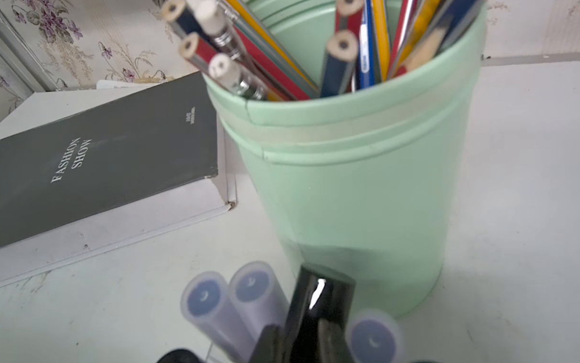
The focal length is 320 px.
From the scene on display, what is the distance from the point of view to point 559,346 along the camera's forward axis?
168mm

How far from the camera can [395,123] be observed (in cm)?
8.9

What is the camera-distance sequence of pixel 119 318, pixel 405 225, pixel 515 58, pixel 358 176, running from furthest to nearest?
pixel 515 58 → pixel 119 318 → pixel 405 225 → pixel 358 176

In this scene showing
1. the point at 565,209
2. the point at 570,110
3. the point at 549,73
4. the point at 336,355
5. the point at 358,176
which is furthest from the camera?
the point at 549,73

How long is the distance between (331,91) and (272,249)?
0.571ft

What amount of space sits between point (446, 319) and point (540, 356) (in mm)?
44

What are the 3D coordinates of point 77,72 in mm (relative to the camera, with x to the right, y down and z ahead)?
(-353, -170, 527)

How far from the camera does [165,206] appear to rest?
25.8cm

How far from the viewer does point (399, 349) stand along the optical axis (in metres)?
0.088

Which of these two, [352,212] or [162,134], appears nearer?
[352,212]

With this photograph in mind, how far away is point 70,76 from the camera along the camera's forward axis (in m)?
0.538

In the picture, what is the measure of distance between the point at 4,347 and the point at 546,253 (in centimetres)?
37.3

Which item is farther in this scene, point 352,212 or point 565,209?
point 565,209

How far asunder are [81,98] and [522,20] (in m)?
0.567

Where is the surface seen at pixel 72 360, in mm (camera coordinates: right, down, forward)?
(-146, 111, 225)

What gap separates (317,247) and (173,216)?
0.167m

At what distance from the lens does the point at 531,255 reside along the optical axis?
197 millimetres

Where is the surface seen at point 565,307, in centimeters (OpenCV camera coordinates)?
(15.0, 6.4, 17.7)

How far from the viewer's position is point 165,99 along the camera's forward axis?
330 millimetres

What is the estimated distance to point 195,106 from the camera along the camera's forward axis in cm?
30.7

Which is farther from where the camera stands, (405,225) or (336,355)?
(405,225)

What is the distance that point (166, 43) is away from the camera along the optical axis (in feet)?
1.451

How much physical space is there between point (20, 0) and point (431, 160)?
611 mm
